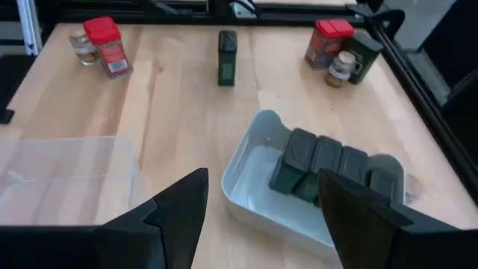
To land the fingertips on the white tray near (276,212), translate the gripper 38 millimeters to the right, 157 millimeters down and 174 millimeters forward.
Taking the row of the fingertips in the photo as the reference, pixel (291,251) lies below it.
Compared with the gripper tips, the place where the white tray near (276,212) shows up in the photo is lower.
